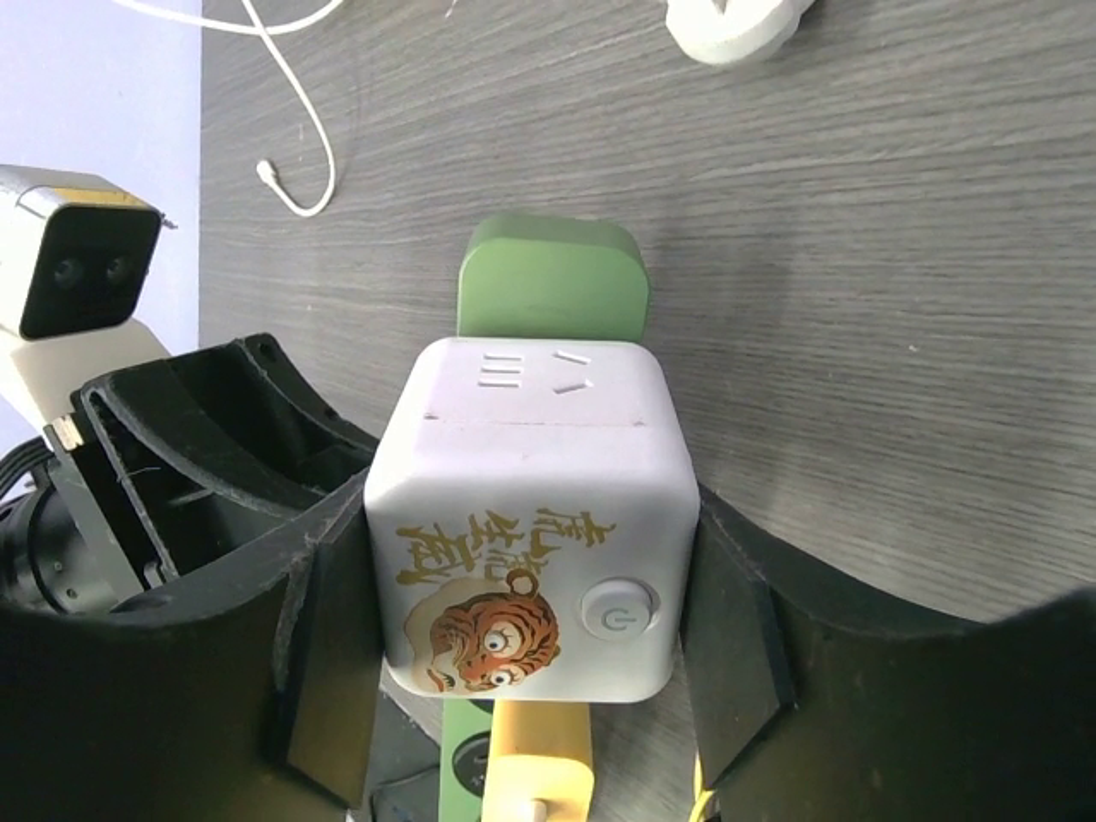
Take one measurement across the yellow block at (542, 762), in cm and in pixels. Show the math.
Physical span ≈ 2.6 cm
Edges: (488, 761), (591, 763)
Span in pixels = sqrt((591 - 488)^2 + (763 - 761)^2) = 103 px
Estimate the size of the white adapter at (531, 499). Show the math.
Physical span ≈ 7.2 cm
Edges: (524, 697), (537, 340)
Span in pixels = sqrt((537 - 524)^2 + (697 - 340)^2) = 357 px
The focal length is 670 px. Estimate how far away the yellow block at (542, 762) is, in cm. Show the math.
Distance = focal length * physical span / span in pixels = 670 * 2.6 / 103 = 16.9 cm
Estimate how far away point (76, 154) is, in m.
0.611
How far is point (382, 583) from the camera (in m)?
0.113
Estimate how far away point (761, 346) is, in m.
0.204
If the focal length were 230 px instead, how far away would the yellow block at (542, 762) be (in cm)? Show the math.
Distance = focal length * physical span / span in pixels = 230 * 2.6 / 103 = 5.8 cm
